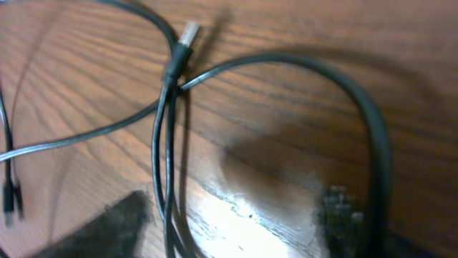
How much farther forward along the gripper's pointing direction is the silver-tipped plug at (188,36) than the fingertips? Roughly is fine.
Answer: roughly 7 cm
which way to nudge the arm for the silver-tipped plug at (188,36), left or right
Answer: left
